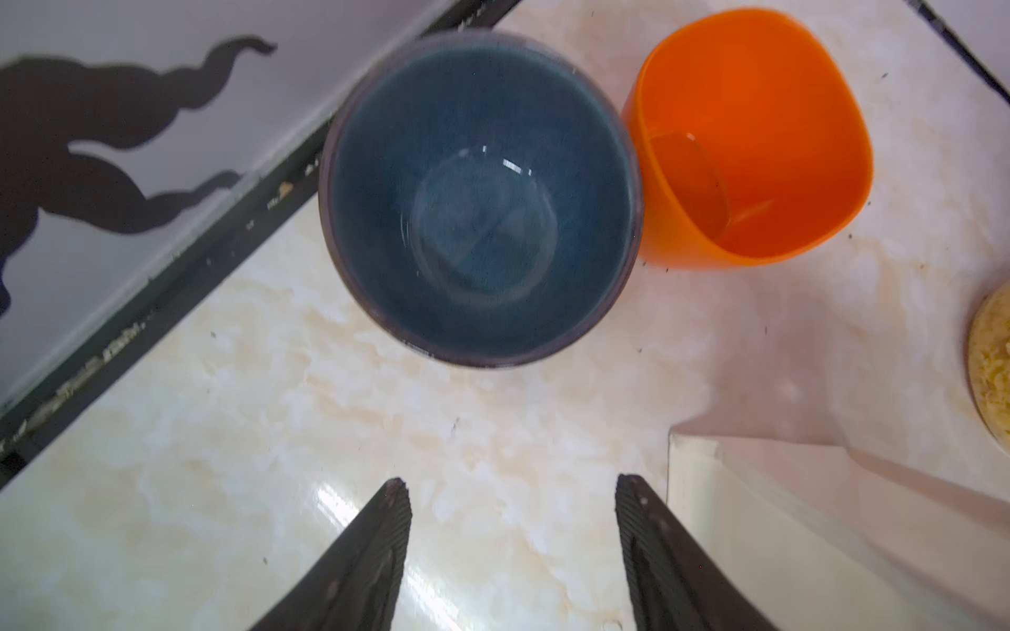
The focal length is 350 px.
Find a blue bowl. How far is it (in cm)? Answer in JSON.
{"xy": [482, 178], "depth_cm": 20.9}
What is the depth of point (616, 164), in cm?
16.6
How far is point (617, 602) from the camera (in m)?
0.202
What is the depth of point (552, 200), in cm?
20.5
